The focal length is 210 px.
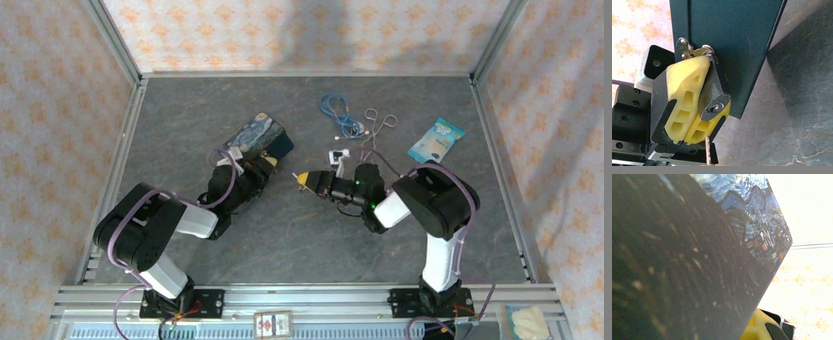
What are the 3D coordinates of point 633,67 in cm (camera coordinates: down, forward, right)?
(-4.7, 63.5, -27.5)

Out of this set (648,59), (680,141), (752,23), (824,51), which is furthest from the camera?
(648,59)

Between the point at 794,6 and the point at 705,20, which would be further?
the point at 794,6

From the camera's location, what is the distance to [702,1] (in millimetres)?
140

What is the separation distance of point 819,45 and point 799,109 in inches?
2.48

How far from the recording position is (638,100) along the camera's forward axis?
0.186 meters

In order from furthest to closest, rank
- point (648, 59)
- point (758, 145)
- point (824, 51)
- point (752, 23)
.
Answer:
point (758, 145), point (648, 59), point (824, 51), point (752, 23)

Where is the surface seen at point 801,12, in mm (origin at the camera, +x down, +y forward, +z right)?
(-80, 244, 89)

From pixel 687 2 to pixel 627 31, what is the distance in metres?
0.557

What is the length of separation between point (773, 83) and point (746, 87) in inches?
3.97

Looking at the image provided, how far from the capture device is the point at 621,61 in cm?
62.5

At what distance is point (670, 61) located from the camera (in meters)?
0.231

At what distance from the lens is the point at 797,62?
0.225 meters

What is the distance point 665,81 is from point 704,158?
0.263ft

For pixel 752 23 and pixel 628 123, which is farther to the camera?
pixel 628 123

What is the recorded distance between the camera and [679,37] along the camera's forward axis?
17.1cm

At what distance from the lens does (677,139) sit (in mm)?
156

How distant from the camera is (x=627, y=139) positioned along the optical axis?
165 mm

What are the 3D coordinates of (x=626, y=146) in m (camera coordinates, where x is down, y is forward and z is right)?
(0.051, 0.161, -0.078)

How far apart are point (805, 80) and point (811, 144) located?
63 millimetres

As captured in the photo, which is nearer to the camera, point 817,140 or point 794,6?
point 817,140

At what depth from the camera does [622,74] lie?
2.059ft

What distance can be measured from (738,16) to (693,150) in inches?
4.48
